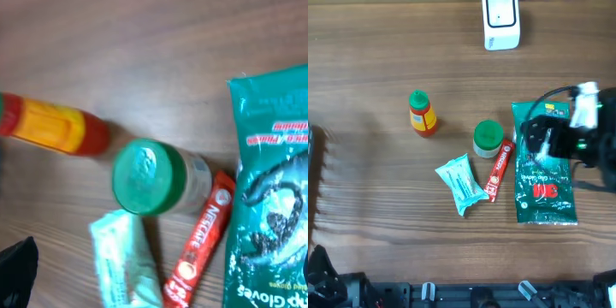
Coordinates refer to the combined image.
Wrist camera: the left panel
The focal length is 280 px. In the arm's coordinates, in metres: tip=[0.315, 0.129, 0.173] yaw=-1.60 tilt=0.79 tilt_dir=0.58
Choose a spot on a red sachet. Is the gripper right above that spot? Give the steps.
Red sachet: pixel (199, 240)
Where the gripper would land: (263, 229)
Offset right in the image ≈ -0.069 m
Offset up in the image ≈ -0.014 m
Image right, in the arm's axes = (cos(yaw), sin(yaw)) = (cos(-1.60), sin(-1.60)) = (-0.029, -1.000)
Image up, in the arm's axes = (-sin(yaw), cos(yaw)) = (1.000, -0.029)
Move = offset right × image right + offset up × image up = -0.069 × (-0.029, -1.000) + (-0.014) × (1.000, -0.029) = (-0.012, 0.069) m
Target = tip + move = (0.315, 0.129) + (-0.012, 0.069) = (0.303, 0.198) m
Length of the move = √((-0.012)² + 0.069²) = 0.070 m
Lined up (within 0.02 m)? 0.070 ≥ 0.02, so no
